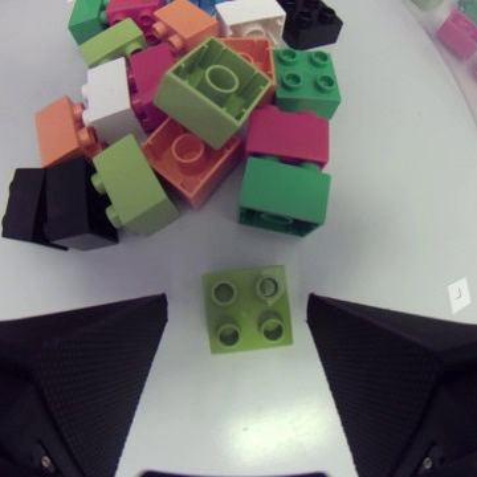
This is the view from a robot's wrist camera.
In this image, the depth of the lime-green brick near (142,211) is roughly 10.3 centimeters.
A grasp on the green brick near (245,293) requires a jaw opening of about 3.1 centimeters.
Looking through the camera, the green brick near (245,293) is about 10.9 centimeters away.
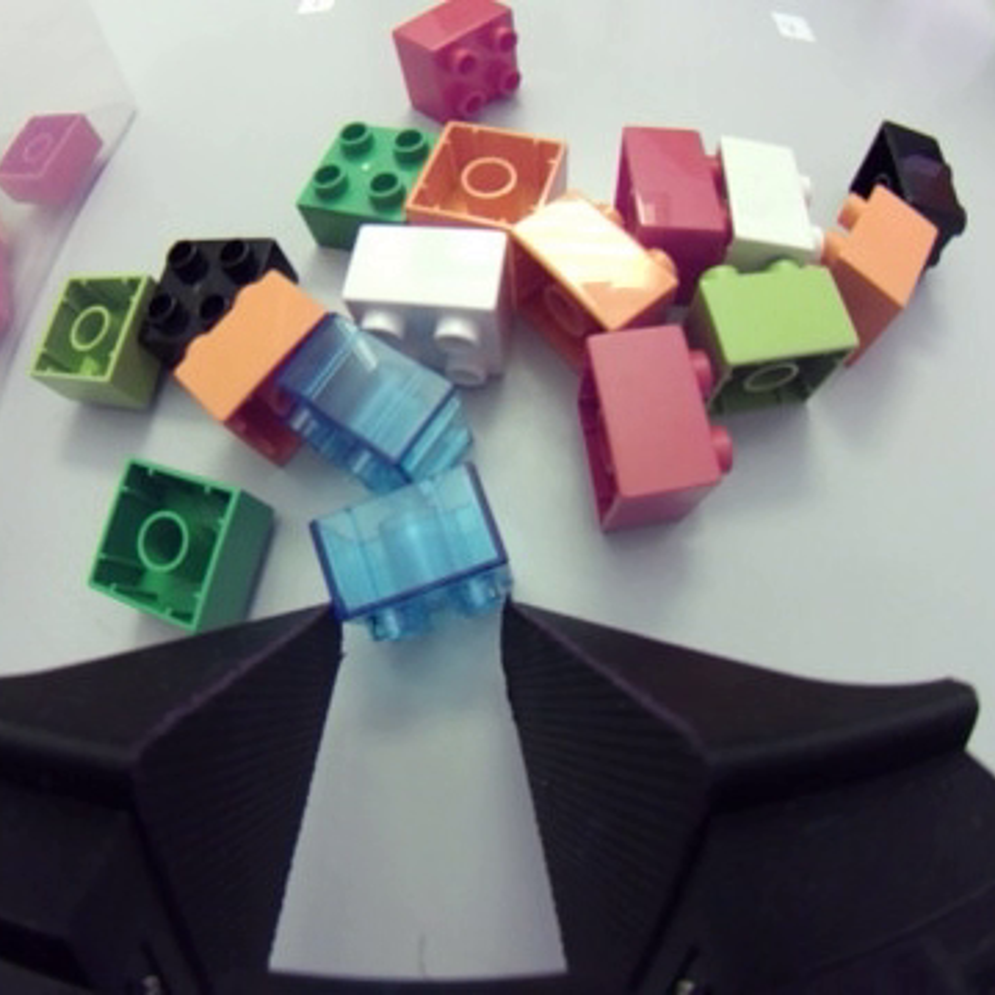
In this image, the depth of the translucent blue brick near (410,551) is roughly 10.7 centimeters.
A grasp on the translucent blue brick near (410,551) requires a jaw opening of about 3.0 centimeters.
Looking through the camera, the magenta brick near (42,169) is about 17.0 centimeters away.
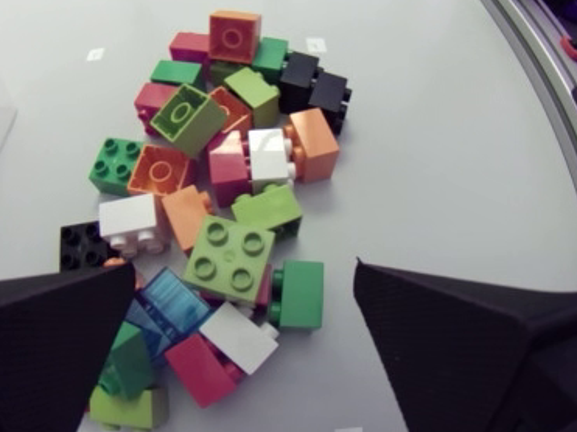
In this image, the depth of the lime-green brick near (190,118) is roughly 18.0 centimeters.
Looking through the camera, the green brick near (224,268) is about 14.2 centimeters away.
